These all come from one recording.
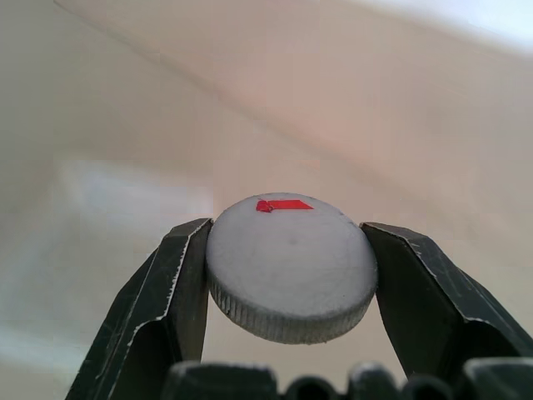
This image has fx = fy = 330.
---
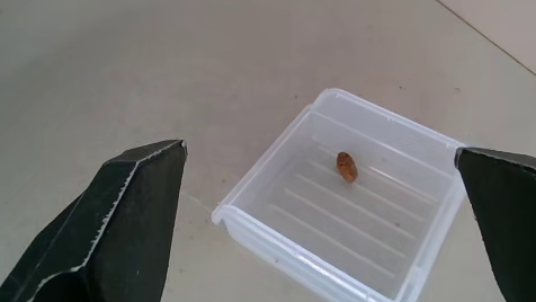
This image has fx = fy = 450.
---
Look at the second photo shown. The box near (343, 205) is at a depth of 266 mm.
